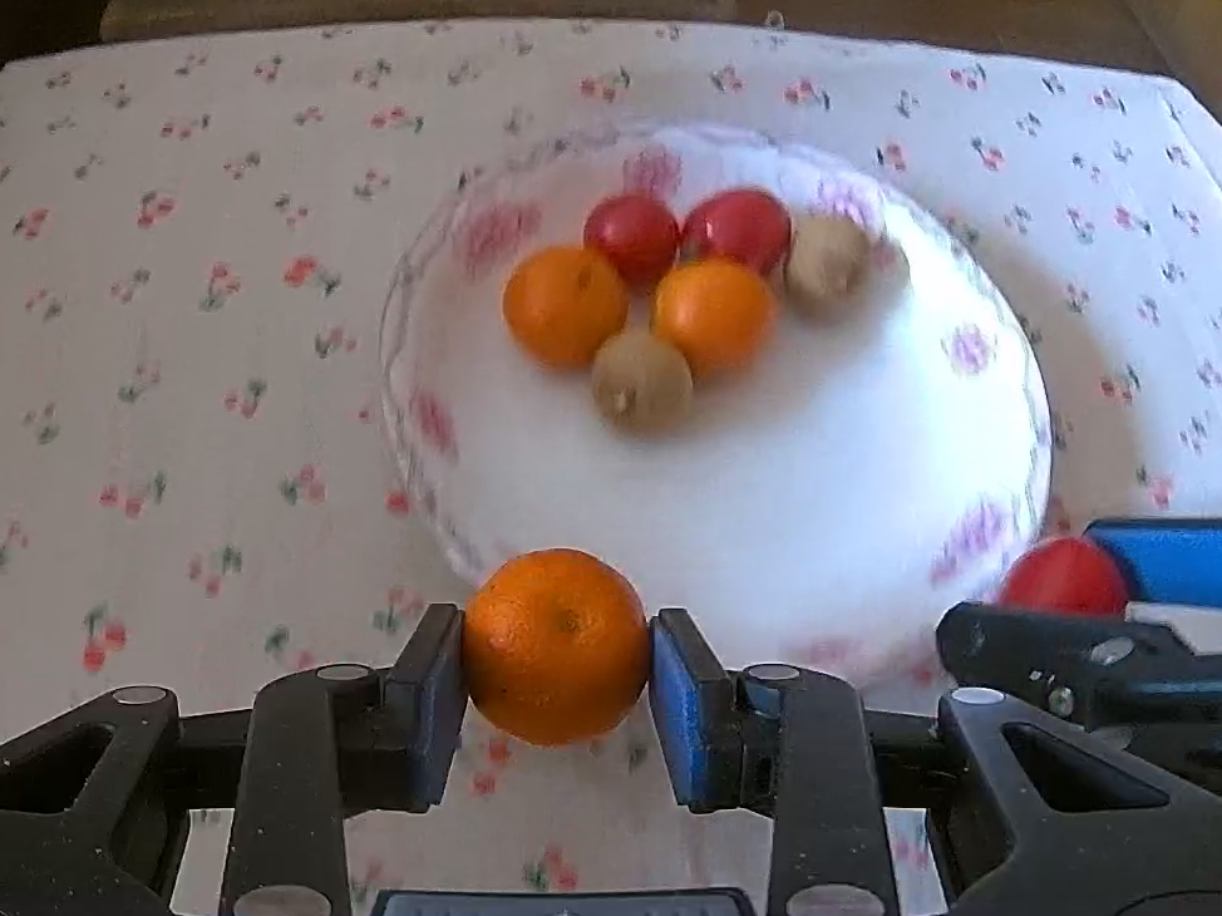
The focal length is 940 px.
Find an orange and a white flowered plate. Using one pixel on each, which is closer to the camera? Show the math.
Orange: at (556, 640), depth ≈ 14.2 cm
White flowered plate: at (850, 487), depth ≈ 25.6 cm
Depths: 14.2 < 25.6
Closer: orange
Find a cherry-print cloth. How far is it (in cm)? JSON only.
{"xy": [97, 453], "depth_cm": 24.4}
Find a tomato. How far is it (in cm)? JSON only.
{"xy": [744, 226], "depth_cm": 26.9}
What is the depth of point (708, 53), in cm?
35.3
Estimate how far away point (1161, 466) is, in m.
0.274
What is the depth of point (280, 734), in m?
0.088
